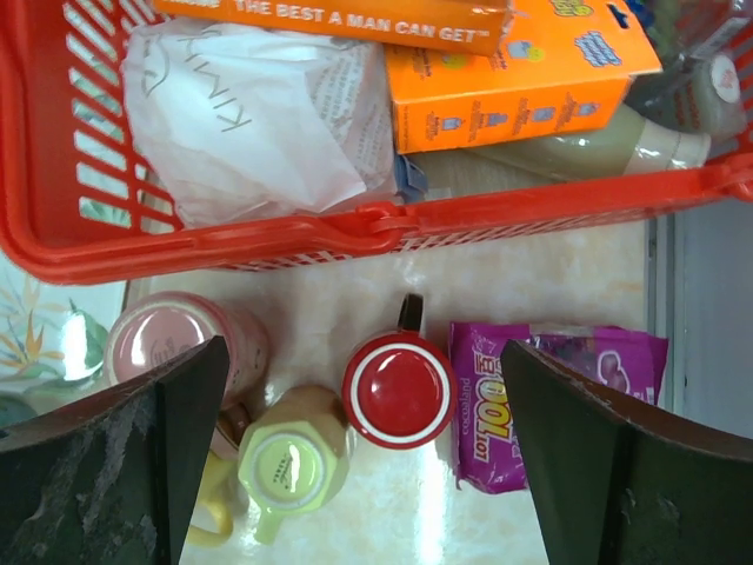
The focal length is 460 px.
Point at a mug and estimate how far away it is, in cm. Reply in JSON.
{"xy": [398, 383], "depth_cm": 32.3}
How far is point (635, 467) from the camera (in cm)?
7.5
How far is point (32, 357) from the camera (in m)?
0.394
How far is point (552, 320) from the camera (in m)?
0.420
